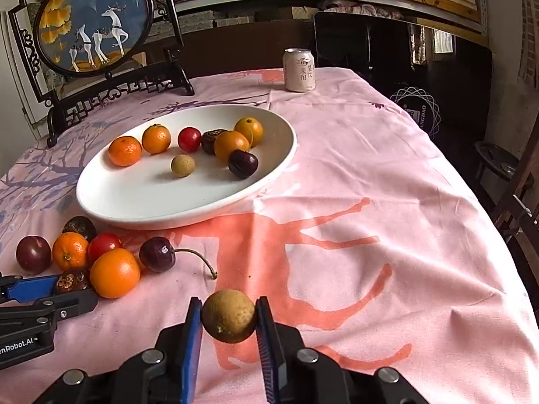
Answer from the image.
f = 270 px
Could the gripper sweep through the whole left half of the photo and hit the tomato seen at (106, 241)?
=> Yes
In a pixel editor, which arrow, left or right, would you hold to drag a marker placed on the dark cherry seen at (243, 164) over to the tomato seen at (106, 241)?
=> Left
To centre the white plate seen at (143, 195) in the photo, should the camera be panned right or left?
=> Left
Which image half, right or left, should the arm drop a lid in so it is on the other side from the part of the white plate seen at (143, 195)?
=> Right
